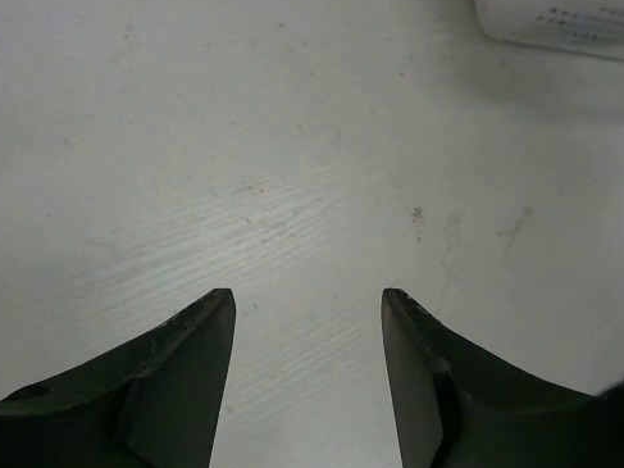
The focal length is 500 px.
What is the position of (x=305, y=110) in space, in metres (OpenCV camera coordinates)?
(-0.004, -0.082, 0.334)

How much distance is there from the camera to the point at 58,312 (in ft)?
0.823

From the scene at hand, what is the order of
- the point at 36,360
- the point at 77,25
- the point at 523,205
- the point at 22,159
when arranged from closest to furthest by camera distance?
the point at 36,360 → the point at 22,159 → the point at 77,25 → the point at 523,205

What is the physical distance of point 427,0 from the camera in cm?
40.2

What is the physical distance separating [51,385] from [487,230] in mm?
327

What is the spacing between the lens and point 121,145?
0.285 m

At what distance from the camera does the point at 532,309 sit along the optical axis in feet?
1.158

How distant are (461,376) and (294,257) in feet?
0.742

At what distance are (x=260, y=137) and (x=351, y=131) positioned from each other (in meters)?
0.065

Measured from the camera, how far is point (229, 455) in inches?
10.20

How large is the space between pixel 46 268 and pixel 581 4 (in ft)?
1.233

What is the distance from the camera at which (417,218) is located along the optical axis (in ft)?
1.117

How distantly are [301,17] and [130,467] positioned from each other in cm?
33.7

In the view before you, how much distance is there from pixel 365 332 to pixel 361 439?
6.1 centimetres

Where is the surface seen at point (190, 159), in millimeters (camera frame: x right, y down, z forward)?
(-72, -44, 297)

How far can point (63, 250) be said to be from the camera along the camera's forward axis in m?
0.260

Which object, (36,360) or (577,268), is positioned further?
(577,268)

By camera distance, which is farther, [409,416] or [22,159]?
[22,159]

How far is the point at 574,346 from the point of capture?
0.357m

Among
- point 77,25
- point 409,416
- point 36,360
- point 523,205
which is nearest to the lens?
point 409,416

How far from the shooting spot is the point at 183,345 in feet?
0.335

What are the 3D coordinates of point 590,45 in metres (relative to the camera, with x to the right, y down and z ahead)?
(0.240, -0.163, 0.427)
